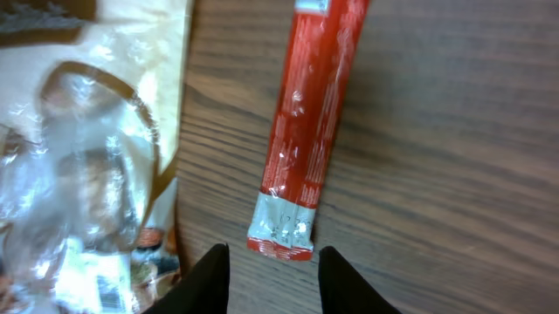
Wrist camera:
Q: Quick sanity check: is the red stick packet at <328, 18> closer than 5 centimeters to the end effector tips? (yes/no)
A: No
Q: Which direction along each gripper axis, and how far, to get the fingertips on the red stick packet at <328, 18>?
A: Right: 2.1 centimeters, then up: 7.4 centimeters, then forward: 5.8 centimeters
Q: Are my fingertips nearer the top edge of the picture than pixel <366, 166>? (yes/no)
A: No
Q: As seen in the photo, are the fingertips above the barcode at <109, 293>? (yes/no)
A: Yes
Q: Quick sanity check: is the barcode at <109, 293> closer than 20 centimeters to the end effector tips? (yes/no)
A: Yes
